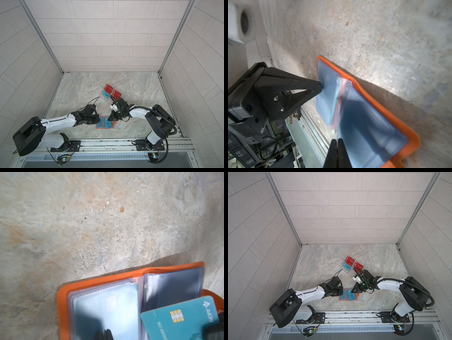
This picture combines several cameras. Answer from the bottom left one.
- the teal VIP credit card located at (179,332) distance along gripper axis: 11 mm
